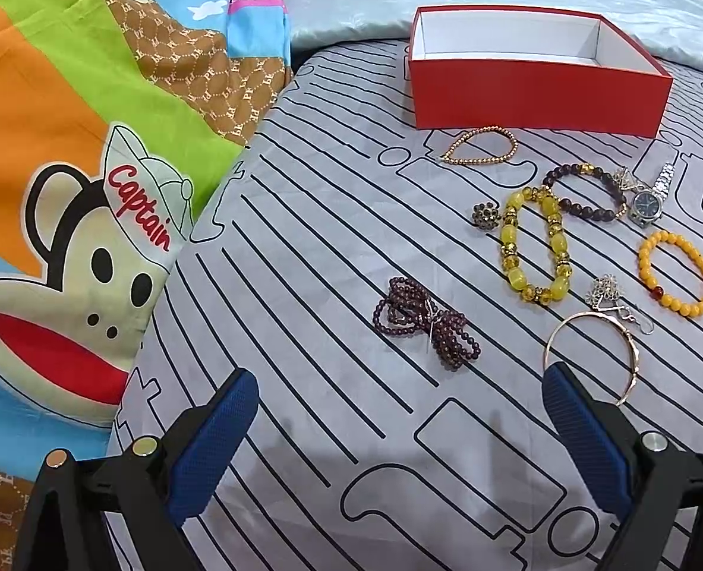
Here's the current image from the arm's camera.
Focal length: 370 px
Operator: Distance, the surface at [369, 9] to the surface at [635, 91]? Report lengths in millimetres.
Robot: 391 millimetres.
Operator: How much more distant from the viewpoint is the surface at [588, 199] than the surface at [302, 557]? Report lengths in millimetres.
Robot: 71 millimetres.
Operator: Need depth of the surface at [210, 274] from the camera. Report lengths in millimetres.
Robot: 248 millimetres.
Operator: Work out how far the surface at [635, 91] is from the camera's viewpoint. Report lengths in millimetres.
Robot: 196 millimetres.
